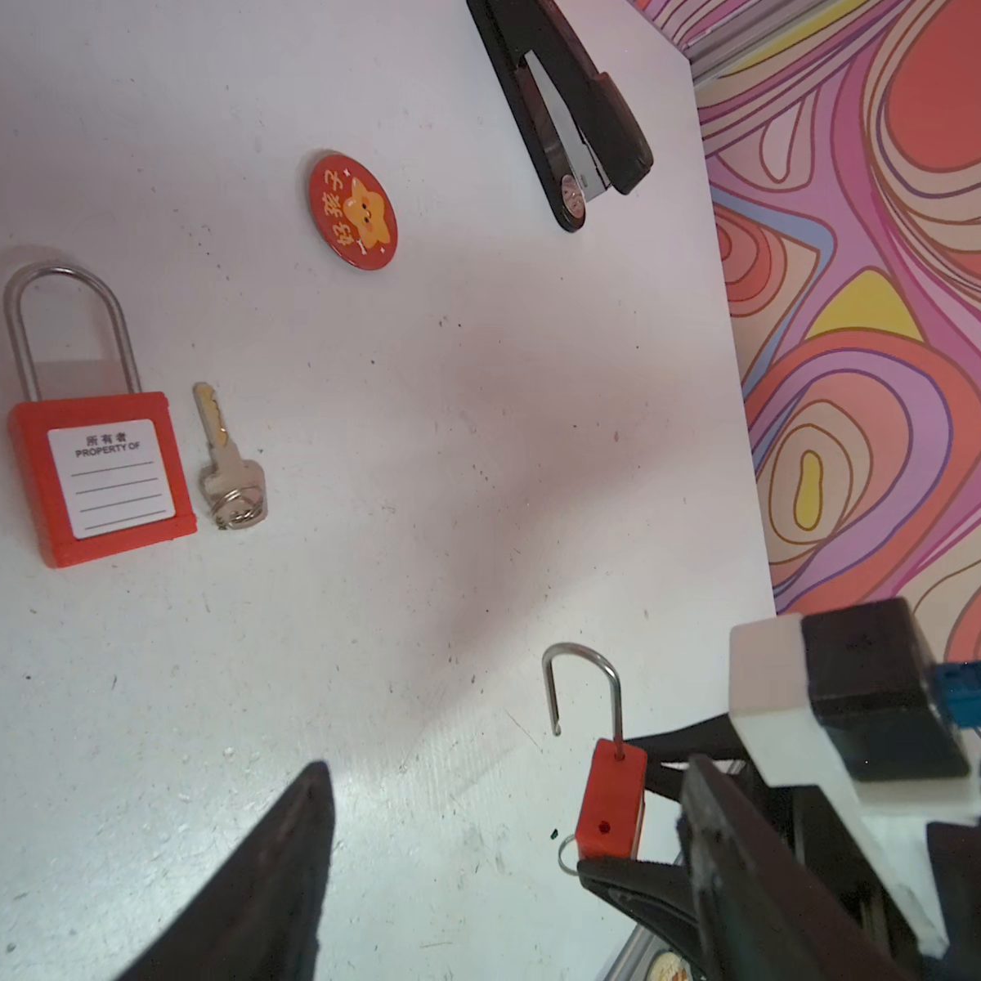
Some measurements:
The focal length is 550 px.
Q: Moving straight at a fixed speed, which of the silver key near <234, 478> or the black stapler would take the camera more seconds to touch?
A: the black stapler
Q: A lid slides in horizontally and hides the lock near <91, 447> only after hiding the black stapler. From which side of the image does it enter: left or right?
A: right
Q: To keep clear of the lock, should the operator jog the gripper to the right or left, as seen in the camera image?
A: right
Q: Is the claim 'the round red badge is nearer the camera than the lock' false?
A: yes
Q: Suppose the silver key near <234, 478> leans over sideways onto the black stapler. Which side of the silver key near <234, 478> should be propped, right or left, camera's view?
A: right
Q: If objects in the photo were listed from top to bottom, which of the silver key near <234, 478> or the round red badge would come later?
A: the silver key
